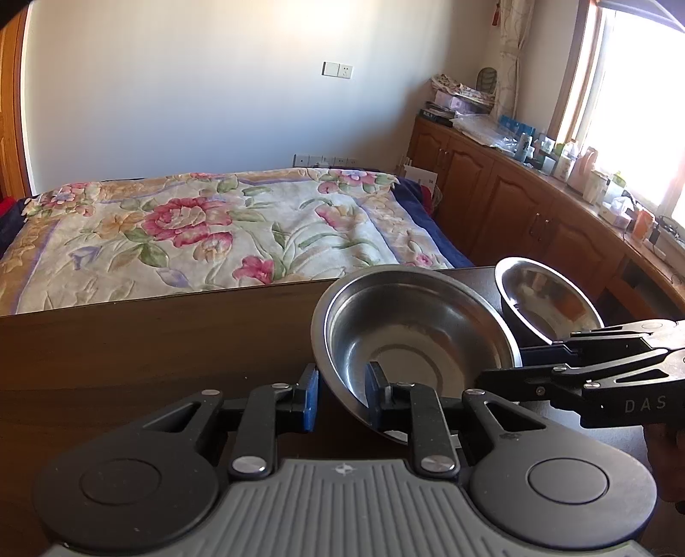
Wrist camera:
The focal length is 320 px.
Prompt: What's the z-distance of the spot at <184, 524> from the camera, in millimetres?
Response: 39

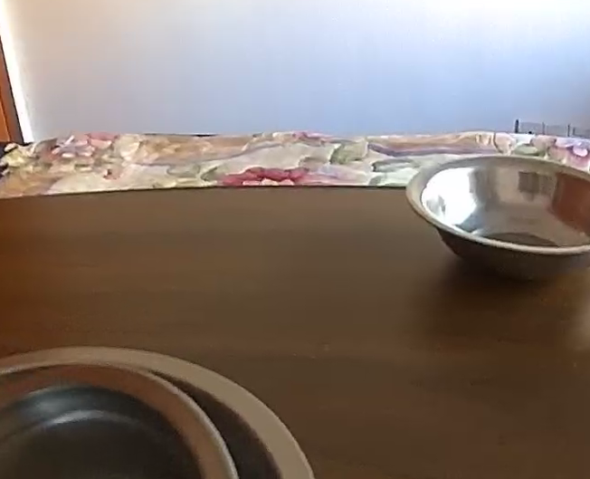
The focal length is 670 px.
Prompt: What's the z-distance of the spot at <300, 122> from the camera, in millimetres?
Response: 2209

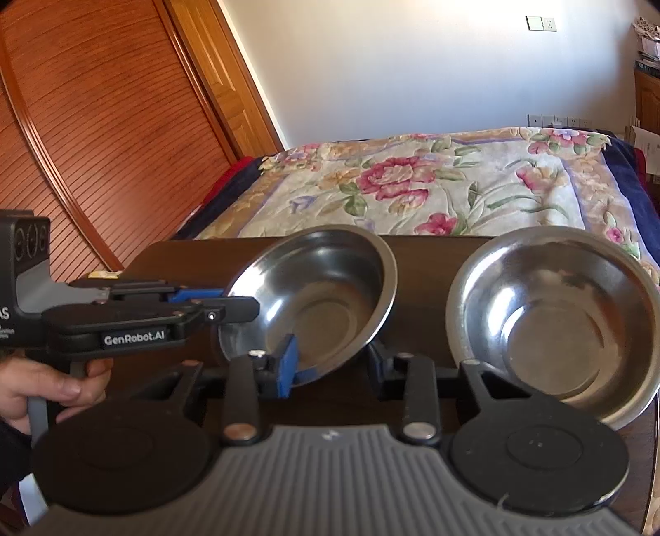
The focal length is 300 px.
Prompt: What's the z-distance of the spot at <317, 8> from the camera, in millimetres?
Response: 1341

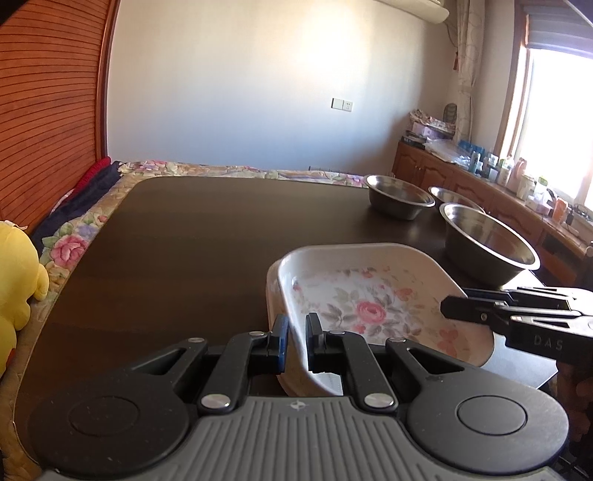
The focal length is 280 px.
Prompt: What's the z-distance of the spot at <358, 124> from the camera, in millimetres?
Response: 2045

